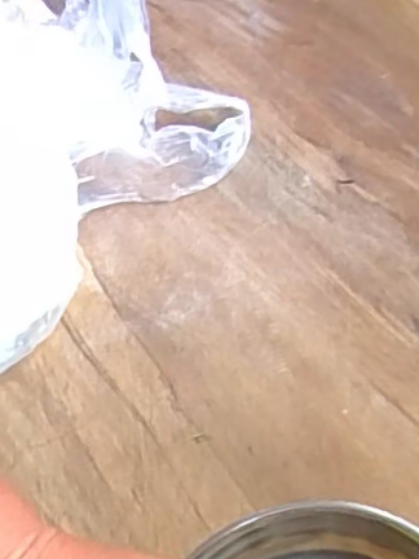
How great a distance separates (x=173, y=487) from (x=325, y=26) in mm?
404

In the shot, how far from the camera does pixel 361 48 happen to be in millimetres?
599

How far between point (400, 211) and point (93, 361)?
24.3cm

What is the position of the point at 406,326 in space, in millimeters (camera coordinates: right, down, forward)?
(135, 32, 485)

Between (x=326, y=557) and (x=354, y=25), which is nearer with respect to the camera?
(x=326, y=557)

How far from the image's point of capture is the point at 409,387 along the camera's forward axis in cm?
46.6

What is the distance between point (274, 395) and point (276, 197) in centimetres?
15.0

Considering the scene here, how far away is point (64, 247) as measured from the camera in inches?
19.77

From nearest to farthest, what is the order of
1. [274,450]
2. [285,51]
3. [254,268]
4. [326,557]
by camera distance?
1. [326,557]
2. [274,450]
3. [254,268]
4. [285,51]

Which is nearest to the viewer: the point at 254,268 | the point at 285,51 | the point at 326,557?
the point at 326,557

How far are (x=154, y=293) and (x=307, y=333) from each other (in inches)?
4.26

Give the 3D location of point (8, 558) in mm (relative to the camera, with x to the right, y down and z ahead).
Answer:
(-72, 100, 278)

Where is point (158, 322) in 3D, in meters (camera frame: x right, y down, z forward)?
(-0.033, 0.029, 0.496)

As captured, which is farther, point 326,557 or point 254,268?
point 254,268

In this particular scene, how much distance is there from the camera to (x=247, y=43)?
60.9 centimetres

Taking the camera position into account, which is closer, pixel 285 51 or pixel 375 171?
pixel 375 171

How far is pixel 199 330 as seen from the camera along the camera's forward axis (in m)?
0.491

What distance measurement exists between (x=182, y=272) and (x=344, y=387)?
0.136 m

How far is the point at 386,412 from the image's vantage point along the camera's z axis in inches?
18.12

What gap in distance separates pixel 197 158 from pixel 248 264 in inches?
3.34

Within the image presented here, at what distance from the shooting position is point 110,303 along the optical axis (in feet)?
1.653

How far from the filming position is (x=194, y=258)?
51.4 centimetres

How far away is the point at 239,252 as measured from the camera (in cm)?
51.5
